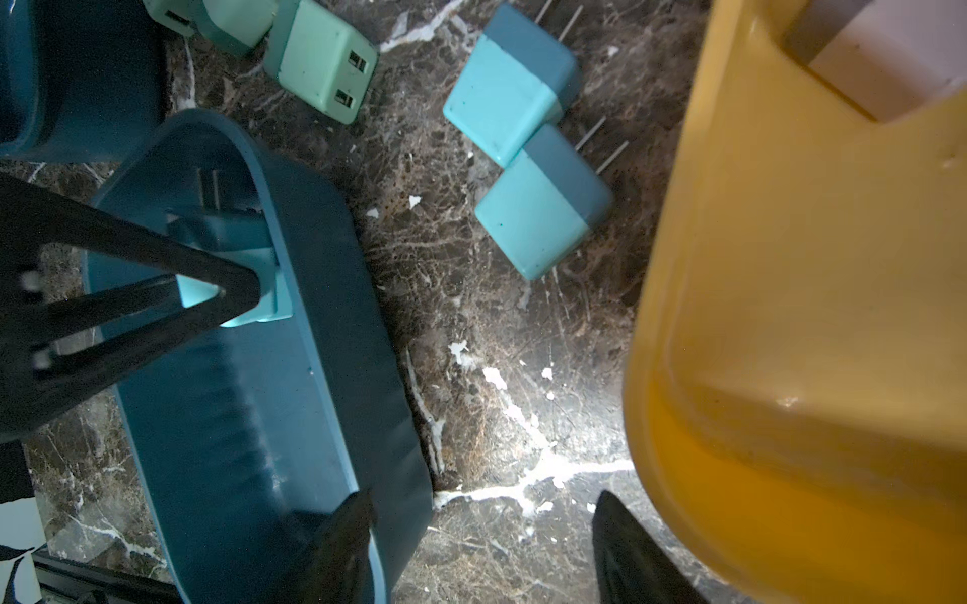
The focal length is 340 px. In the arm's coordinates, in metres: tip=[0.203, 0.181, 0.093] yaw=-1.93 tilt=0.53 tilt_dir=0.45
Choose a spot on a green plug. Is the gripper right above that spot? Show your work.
Green plug: pixel (320, 57)
Where the gripper would land: (545, 397)
Gap right in the image ≈ -0.109 m
Gap up in the image ≈ 0.158 m
Image right, in the arm's axes = (cos(yaw), sin(yaw)) = (cos(-1.93), sin(-1.93)) = (-0.352, -0.936)
Image up, in the arm's axes = (-sin(yaw), cos(yaw)) = (0.936, -0.352)
Move = gap right × image right + gap up × image up = -0.109 × (-0.352, -0.936) + 0.158 × (0.936, -0.352) = (0.186, 0.046) m
Target = tip + move = (0.203, 0.181) + (0.186, 0.046) = (0.389, 0.227) m
Distance to move = √(0.186² + 0.046²) = 0.192 m
Lined up (within 0.02 m)? 0.192 ≥ 0.02, so no
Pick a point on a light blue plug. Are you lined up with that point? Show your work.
Light blue plug: pixel (519, 84)
Where the gripper would land: (545, 397)
Gap right in the image ≈ -0.008 m
Gap up in the image ≈ 0.129 m
Image right, in the arm's axes = (cos(yaw), sin(yaw)) = (cos(-1.93), sin(-1.93)) = (-0.352, -0.936)
Image up, in the arm's axes = (-sin(yaw), cos(yaw)) = (0.936, -0.352)
Move = gap right × image right + gap up × image up = -0.008 × (-0.352, -0.936) + 0.129 × (0.936, -0.352) = (0.124, -0.038) m
Target = tip + move = (0.203, 0.181) + (0.124, -0.038) = (0.327, 0.143) m
Distance to move = √(0.124² + (-0.038)²) = 0.130 m
Lined up (within 0.02 m)? 0.130 ≥ 0.02, so no
